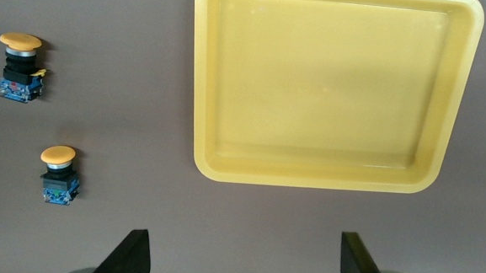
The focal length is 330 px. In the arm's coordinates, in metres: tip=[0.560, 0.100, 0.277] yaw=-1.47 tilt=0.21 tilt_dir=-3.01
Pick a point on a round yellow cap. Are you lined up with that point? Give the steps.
Round yellow cap: at (56, 155)
Where the gripper would land: (258, 97)
Error right in the image ≈ -0.270 m
Error up in the image ≈ -0.070 m
Image right, in the arm's axes = (cos(yaw), sin(yaw)) = (cos(-1.47), sin(-1.47)) = (0.101, -0.995)
Image up, in the arm's axes = (-sin(yaw), cos(yaw)) = (0.995, 0.101)
Move = error right × image right + error up × image up = -0.270 × (0.101, -0.995) + (-0.070) × (0.995, 0.101) = (-0.097, 0.262) m
Target = tip + move = (0.560, 0.100) + (-0.097, 0.262) = (0.463, 0.362) m
Length of the move = √((-0.097)² + 0.262²) = 0.279 m
Lined up (within 0.02 m)? 0.279 ≥ 0.02, so no
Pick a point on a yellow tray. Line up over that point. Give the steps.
Yellow tray: at (331, 79)
Where the gripper would land: (258, 97)
Error right in the image ≈ 0.094 m
Error up in the image ≈ 0.024 m
Image right, in the arm's axes = (cos(yaw), sin(yaw)) = (cos(-1.47), sin(-1.47)) = (0.101, -0.995)
Image up, in the arm's axes = (-sin(yaw), cos(yaw)) = (0.995, 0.101)
Move = error right × image right + error up × image up = 0.094 × (0.101, -0.995) + 0.024 × (0.995, 0.101) = (0.033, -0.091) m
Target = tip + move = (0.560, 0.100) + (0.033, -0.091) = (0.593, 0.009) m
Length of the move = √(0.033² + (-0.091)²) = 0.097 m
Lined up to begin with (within 0.02 m)? 0.097 ≥ 0.02, so no
